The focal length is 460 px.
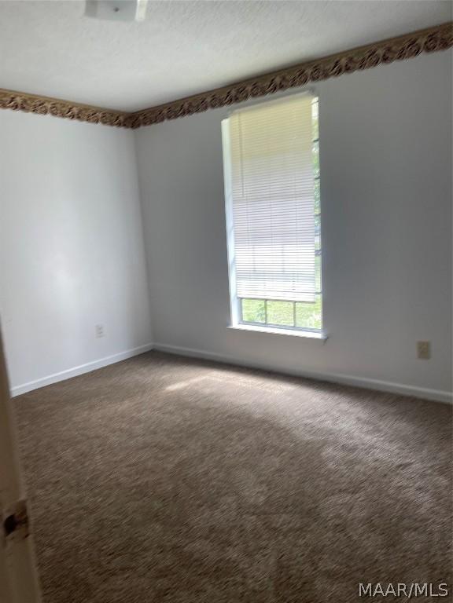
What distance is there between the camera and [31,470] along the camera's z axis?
2465mm

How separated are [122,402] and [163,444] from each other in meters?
0.79

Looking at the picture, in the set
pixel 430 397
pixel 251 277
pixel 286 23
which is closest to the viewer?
pixel 286 23

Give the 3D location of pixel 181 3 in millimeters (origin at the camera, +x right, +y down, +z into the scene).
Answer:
(-219, -1444, 2219)

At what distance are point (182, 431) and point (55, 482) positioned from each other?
2.56 ft

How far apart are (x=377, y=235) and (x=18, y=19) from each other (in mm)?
2422

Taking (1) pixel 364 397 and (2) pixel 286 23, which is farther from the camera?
(1) pixel 364 397

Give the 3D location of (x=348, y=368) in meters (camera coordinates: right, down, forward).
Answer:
(0.91, 0.50, 3.42)

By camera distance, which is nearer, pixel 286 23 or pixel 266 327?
pixel 286 23

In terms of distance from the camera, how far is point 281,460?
242cm

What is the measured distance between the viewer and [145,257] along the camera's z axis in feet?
15.1

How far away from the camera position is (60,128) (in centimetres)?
380

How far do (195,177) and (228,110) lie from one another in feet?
2.04

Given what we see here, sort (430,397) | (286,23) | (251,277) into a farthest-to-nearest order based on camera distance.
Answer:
1. (251,277)
2. (430,397)
3. (286,23)

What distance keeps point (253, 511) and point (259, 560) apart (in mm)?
292

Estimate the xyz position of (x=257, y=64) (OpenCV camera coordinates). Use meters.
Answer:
(0.22, -1.65, 3.20)

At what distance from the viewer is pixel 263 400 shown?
3.23m

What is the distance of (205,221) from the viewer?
13.2ft

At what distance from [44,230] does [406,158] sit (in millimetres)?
2774

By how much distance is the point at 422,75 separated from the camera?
2.81 meters

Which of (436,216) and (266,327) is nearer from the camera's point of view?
(436,216)

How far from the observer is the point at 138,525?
1983mm

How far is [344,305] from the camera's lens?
335 cm
